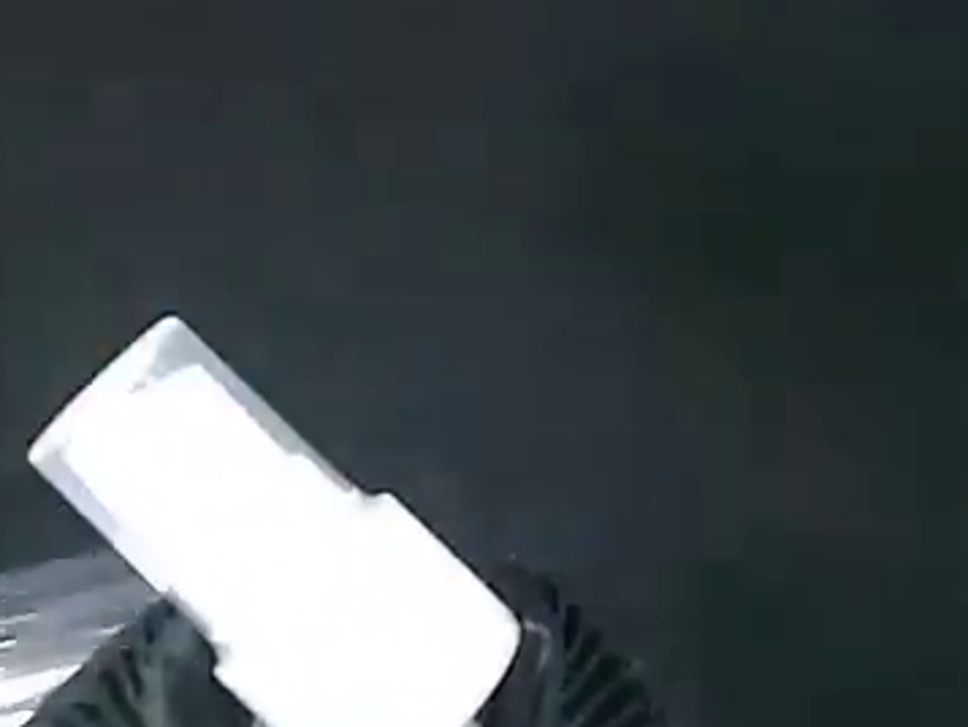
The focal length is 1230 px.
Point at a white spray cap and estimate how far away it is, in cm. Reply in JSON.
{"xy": [351, 627], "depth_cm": 12.0}
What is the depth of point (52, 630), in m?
0.212
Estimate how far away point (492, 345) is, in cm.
20.8
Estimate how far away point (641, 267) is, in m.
0.206
